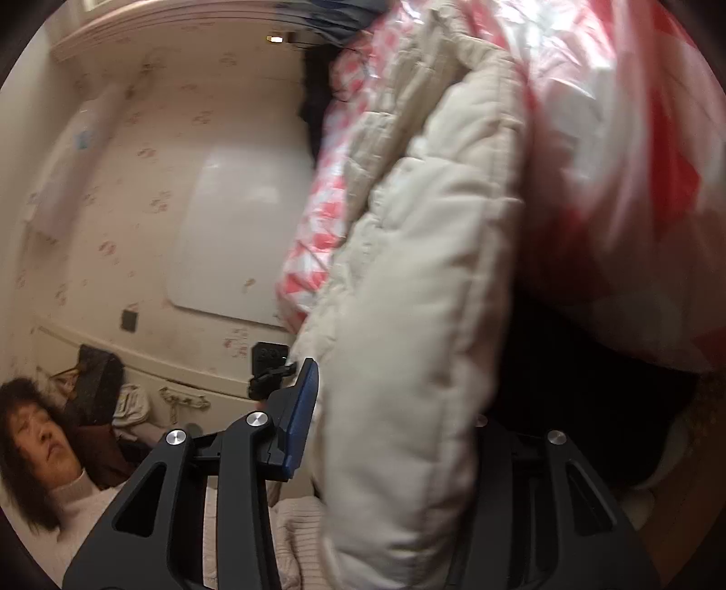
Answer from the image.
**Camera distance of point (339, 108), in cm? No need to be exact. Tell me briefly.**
From the lens, point (339, 108) is about 96 centimeters away.

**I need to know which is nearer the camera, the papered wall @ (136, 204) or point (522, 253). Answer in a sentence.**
When the papered wall @ (136, 204) and point (522, 253) are compared by distance to the camera, the closer is point (522, 253).

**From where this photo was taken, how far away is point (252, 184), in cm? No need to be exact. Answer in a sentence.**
From where the picture was taken, point (252, 184) is about 111 centimeters away.

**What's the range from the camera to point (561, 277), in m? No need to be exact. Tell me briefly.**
The z-distance from the camera to point (561, 277) is 0.13 meters.

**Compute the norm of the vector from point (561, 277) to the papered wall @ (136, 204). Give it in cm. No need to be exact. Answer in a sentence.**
The straight-line distance between point (561, 277) and the papered wall @ (136, 204) is 147 centimeters.

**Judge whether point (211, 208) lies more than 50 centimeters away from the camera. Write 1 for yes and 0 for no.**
1

